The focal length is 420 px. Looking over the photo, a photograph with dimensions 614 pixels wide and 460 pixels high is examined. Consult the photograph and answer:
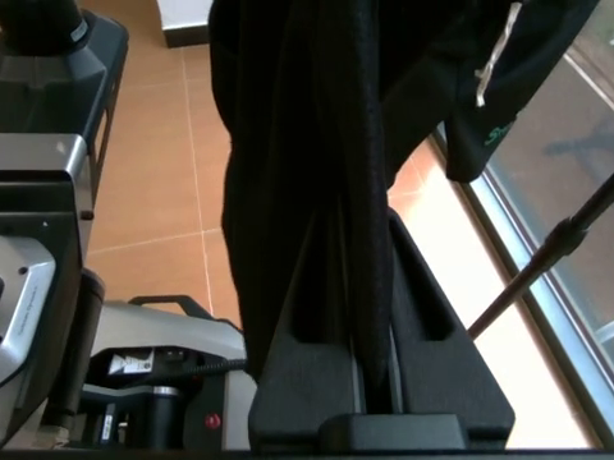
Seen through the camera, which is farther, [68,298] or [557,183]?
[557,183]

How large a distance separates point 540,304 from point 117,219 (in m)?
1.379

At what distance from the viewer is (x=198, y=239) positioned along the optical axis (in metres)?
1.361

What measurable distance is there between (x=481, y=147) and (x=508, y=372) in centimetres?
74.6

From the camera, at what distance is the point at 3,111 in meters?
0.446

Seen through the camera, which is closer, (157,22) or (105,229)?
(105,229)

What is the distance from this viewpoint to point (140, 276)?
1.290 metres

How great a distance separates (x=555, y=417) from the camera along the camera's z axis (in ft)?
3.580

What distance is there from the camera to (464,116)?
26.23 inches

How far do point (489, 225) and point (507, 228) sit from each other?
0.188ft

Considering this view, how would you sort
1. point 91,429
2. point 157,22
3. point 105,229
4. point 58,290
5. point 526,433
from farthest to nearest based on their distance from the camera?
point 157,22, point 105,229, point 526,433, point 91,429, point 58,290

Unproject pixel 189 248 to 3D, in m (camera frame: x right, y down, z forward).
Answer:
(-0.373, 0.060, 1.343)

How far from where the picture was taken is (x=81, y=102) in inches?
18.12

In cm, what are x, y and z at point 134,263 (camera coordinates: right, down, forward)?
(-53.7, 10.7, 131.5)

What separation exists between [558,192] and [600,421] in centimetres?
64.7

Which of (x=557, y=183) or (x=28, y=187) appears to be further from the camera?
(x=557, y=183)

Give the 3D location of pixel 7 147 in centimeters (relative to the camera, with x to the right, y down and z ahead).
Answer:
(-29.8, -8.2, 42.0)

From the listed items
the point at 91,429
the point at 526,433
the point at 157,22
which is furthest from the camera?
the point at 157,22

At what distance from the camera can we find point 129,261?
1.321m

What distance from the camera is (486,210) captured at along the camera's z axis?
4.579 ft

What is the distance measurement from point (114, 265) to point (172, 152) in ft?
1.592

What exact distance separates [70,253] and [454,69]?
532 mm

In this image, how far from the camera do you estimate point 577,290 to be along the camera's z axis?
3.944ft
